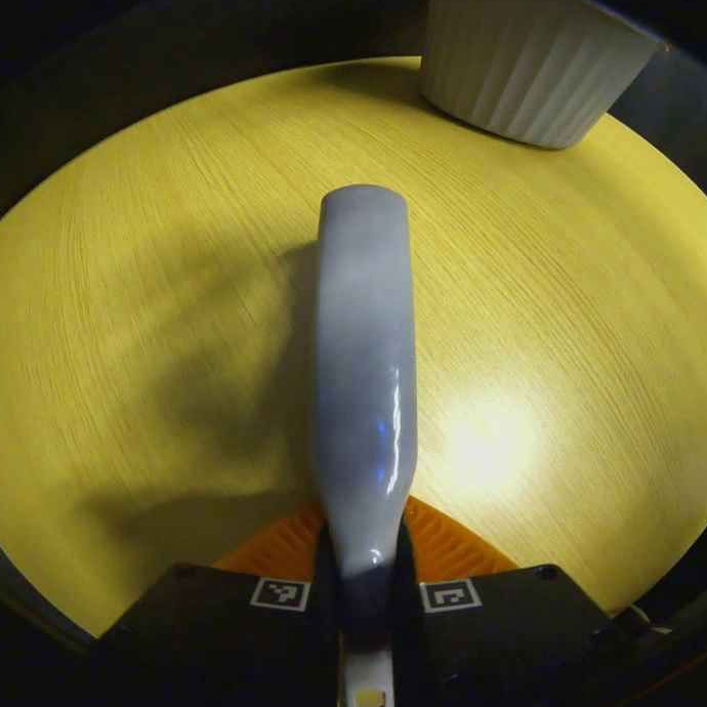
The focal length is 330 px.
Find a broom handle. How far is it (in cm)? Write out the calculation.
Location: (364, 367)
Edge pixels: (314, 449), (416, 449)
Apparent size = 416 - 314 = 102 px
Physical size ≈ 3.5 cm
Distance = focal length · physical size / apparent size = 330 · 3.5 / 102 = 11.3 cm
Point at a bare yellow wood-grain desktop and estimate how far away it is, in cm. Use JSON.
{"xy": [143, 316], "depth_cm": 15.7}
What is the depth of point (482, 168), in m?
0.196
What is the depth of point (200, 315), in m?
0.159
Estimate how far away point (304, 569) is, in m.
0.079
